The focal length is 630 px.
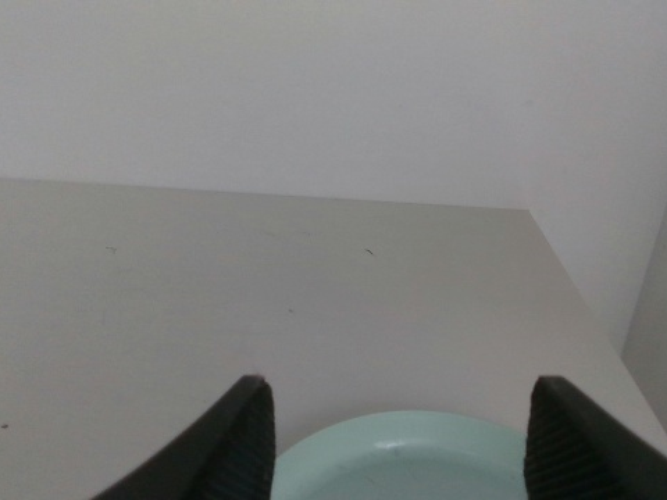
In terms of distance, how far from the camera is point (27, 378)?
377mm

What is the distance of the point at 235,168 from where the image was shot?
25.34 inches

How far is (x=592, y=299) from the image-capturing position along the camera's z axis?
27.91 inches

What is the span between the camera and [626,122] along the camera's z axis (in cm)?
61.2

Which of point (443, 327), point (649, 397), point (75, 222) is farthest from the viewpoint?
point (649, 397)

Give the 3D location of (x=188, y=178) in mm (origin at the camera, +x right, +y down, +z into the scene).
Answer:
(-148, -73, 651)

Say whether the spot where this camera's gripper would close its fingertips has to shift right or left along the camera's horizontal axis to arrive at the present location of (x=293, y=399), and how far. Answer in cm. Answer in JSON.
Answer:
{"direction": "left", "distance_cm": 3.6}

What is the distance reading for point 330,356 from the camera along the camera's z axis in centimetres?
41.0

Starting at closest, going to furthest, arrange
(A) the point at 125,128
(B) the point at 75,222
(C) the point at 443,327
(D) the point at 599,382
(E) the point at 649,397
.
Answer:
(D) the point at 599,382 → (C) the point at 443,327 → (B) the point at 75,222 → (A) the point at 125,128 → (E) the point at 649,397

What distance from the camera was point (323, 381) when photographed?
1.273 ft

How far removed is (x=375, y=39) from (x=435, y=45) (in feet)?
0.183

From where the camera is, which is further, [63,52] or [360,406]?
[63,52]

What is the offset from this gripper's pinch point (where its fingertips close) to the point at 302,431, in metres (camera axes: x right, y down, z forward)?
(-0.030, 0.068, 0.230)

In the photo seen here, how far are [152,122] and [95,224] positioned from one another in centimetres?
11.9

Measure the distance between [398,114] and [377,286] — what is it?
202mm

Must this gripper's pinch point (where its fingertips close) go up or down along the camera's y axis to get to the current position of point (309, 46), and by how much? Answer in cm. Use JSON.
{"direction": "up", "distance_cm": 22.1}

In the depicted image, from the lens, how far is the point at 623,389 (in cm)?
39.1

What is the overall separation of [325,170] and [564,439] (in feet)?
1.827

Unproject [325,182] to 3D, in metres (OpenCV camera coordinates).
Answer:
(-0.008, -0.069, 0.648)

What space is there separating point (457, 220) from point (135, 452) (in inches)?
15.57

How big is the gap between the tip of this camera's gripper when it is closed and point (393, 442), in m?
0.223

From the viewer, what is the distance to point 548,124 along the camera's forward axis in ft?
2.013

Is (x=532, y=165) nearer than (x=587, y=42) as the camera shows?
No

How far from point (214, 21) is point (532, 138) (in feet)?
1.062

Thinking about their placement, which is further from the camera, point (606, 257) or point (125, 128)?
point (606, 257)

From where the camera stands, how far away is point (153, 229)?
1.868ft

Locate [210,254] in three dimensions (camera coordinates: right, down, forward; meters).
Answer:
(-0.103, 0.004, 0.530)
